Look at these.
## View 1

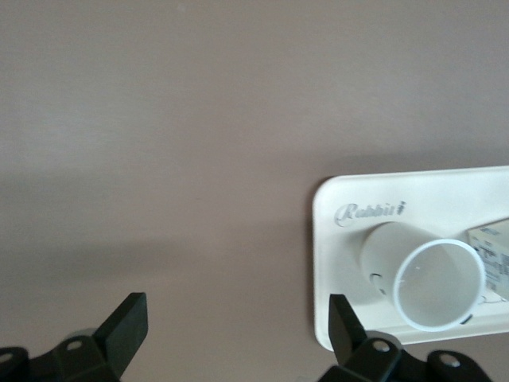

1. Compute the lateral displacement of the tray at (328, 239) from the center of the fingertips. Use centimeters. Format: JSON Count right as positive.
{"right_cm": 9}
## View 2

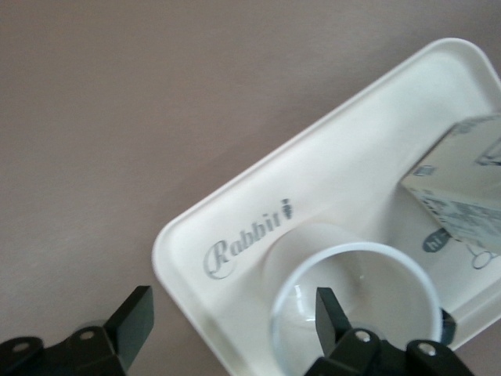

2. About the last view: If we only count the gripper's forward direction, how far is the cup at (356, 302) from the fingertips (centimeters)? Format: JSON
{"result_cm": 8}
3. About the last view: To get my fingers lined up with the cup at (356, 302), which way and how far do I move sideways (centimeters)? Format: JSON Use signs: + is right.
{"right_cm": 10}
